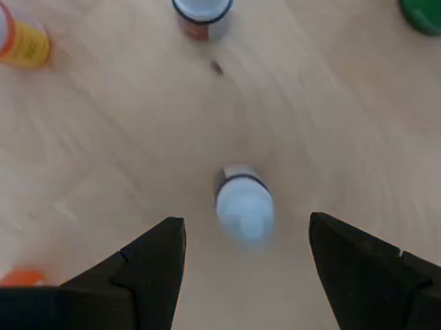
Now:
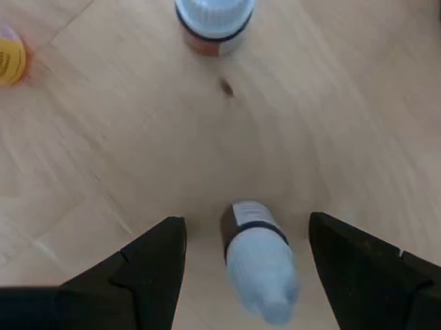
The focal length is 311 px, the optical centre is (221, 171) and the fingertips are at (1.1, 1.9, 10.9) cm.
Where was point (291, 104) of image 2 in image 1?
[273, 80]
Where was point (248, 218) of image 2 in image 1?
[235, 173]
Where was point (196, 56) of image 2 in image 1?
[190, 41]
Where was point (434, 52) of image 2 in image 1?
[393, 33]
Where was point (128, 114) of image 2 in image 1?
[135, 93]
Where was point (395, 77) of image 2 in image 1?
[360, 55]
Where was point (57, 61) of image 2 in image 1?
[75, 47]
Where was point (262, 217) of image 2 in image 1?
[248, 174]
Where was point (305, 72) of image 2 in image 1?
[283, 52]
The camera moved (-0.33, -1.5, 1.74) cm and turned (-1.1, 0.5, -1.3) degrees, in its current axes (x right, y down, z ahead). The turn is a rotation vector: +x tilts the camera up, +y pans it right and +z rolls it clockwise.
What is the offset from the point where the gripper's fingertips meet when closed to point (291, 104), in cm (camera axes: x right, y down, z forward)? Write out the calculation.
Same point in image 1: (273, 80)
Lens distortion: small
Corrected for the turn = (273, 80) rotated by (1.1, -0.5, 1.3) degrees = (273, 75)
Parallax in y = 75 - 104 = -29 px
Pixels from centre = 75 - 171 = -96 px
Depth = (focal length * move down - pixels from centre * move ahead) / parallax = (311 * (-1.5) - (-96) * 1.74) / (-29) = (-466.5 - (-167.04)) / (-29) = -299.46 / (-29) = 10.3 cm
Right of the camera = (x - centre x) * depth / focal length = (291 - 221) * 10.3 / 311 = 2.3 cm
Down from the camera = (y - centre y) * depth / focal length = (104 - 171) * 10.3 / 311 = -2.2 cm
From the fingertips = (right, down, depth) - fingertips = (2.3, -2.2, 10.3) - (1.1, 1.9, 10.9) = (1.2, -4.1, -0.6) cm
If I closed now, would that point be between the fingertips? no
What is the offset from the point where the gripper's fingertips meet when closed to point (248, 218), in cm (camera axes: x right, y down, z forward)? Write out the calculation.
Same point in image 1: (235, 173)
Lens distortion: small
Corrected for the turn = (235, 173) rotated by (1.1, -0.5, 1.3) degrees = (232, 167)
Parallax in y = 167 - 218 = -51 px
Pixels from centre = 167 - 171 = -4 px
Depth = (focal length * move down - pixels from centre * move ahead) / parallax = (311 * (-1.5) - (-4) * 1.74) / (-51) = (-466.5 - (-6.96)) / (-51) = -459.54 / (-51) = 9.0 cm
Right of the camera = (x - centre x) * depth / focal length = (248 - 221) * 9.0 / 311 = 0.8 cm
Down from the camera = (y - centre y) * depth / focal length = (218 - 171) * 9.0 / 311 = 1.4 cm
From the fingertips = (right, down, depth) - fingertips = (0.8, 1.4, 9.0) - (1.1, 1.9, 10.9) = (-0.3, -0.5, -1.9) cm
If I closed now, would that point be between the fingertips? maybe
